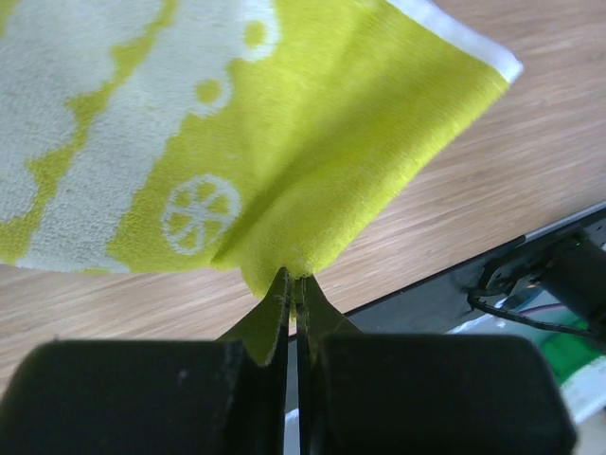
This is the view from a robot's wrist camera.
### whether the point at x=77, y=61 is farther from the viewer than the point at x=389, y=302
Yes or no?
no

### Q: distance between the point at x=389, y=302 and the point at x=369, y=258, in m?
0.067 metres

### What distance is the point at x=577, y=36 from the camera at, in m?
0.192 metres

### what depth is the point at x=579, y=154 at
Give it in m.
0.281 metres

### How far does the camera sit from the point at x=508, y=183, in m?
0.259 metres

